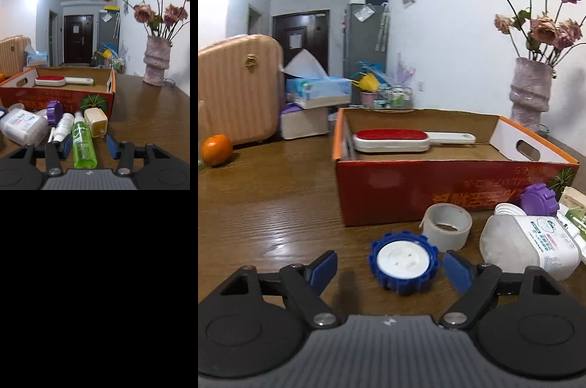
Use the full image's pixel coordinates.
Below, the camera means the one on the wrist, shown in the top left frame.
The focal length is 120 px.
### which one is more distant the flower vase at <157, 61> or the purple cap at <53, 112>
The flower vase.

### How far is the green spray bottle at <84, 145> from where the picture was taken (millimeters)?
162 millimeters.

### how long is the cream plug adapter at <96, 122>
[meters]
0.059 meters.

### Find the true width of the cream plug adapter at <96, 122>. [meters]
0.034 meters.

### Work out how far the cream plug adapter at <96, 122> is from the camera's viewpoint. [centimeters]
19.7 centimeters.

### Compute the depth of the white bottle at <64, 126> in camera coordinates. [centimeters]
20.3 centimeters.

